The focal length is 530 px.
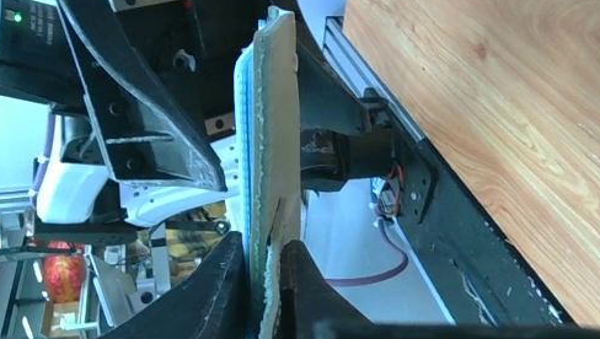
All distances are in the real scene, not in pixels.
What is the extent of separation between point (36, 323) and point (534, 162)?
497.5 centimetres

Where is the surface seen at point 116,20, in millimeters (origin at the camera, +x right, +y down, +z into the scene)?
(-89, -72, 254)

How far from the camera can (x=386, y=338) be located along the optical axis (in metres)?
0.03

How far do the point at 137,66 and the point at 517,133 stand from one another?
29.4cm

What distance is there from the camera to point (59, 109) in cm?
36.3

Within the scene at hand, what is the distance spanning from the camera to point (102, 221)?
601 millimetres

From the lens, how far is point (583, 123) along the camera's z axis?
34.5 centimetres

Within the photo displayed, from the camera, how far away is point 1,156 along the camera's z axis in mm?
837

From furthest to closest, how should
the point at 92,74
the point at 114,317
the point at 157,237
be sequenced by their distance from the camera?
the point at 157,237 → the point at 114,317 → the point at 92,74

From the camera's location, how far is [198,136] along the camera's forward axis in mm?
232

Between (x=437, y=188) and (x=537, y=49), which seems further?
(x=437, y=188)

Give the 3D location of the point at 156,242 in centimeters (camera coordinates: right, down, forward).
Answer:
(-27.6, 14.1, 100.3)

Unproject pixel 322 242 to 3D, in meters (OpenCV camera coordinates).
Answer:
(0.041, 0.135, 0.970)

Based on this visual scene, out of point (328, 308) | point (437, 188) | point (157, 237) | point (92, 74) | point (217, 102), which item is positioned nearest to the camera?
point (328, 308)

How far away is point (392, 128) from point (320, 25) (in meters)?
0.32

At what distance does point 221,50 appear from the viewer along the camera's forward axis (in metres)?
0.30

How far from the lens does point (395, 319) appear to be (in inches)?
26.28

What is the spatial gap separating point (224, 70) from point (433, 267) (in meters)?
0.34

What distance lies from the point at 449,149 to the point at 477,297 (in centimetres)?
14.0

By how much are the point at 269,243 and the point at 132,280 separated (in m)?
0.96

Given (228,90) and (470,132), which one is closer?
(228,90)

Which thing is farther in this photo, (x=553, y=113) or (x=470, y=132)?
(x=470, y=132)

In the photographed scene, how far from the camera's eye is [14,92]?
334 mm
